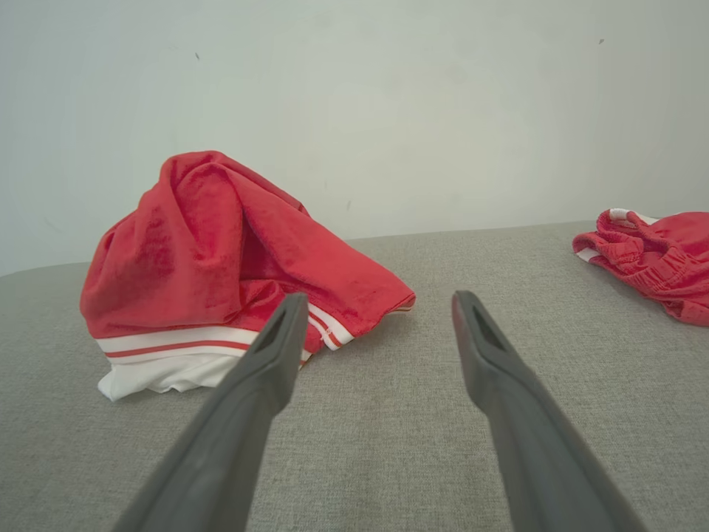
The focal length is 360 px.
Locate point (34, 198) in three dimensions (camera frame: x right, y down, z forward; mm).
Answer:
(-605, -127, 734)

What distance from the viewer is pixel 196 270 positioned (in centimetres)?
21.8

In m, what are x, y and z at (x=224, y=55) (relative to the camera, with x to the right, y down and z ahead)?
(-0.190, -0.309, 0.570)

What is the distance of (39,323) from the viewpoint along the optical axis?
381 millimetres

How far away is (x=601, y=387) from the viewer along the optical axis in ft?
0.653

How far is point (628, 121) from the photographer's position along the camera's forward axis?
501 mm

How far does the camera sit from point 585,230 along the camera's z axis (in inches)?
16.16

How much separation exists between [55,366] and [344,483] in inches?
10.71

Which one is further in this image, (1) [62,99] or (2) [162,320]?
(1) [62,99]

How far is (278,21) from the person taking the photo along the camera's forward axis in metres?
0.538

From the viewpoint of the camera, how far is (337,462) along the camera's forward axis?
0.191 metres

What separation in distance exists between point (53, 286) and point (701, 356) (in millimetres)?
659

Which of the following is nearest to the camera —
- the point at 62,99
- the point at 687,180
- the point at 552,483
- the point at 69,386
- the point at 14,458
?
the point at 552,483

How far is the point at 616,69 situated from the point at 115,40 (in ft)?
2.410

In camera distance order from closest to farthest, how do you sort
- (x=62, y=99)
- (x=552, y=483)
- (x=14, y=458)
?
(x=552, y=483) < (x=14, y=458) < (x=62, y=99)

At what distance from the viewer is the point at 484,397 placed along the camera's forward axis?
0.265ft

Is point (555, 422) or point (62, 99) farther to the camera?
point (62, 99)

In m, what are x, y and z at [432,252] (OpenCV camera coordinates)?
(0.086, -0.016, 0.394)

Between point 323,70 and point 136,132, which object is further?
point 136,132

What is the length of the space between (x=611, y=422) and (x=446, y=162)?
1.535ft

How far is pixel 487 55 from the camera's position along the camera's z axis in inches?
19.92

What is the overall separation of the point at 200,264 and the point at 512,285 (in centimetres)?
24.5

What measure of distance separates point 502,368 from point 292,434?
16.9 cm
